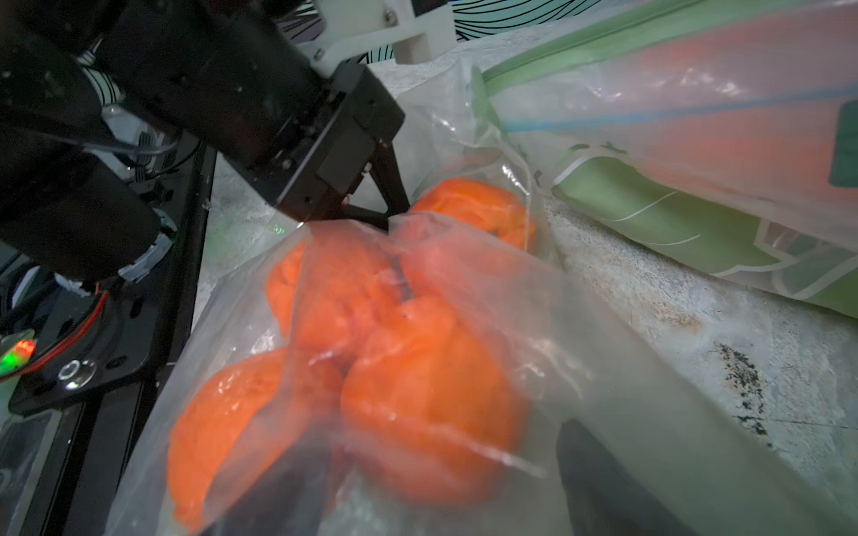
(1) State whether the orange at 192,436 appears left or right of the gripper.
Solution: Left!
